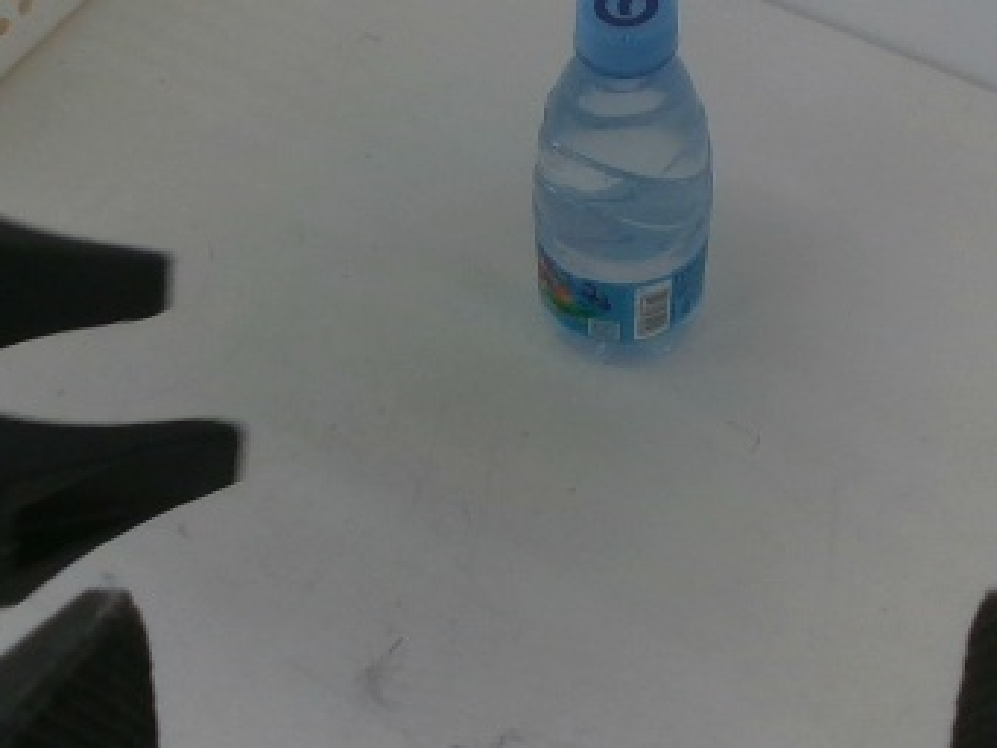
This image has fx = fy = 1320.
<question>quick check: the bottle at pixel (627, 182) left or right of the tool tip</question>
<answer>right</answer>
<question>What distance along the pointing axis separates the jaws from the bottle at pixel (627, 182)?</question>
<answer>around 32.0 cm</answer>
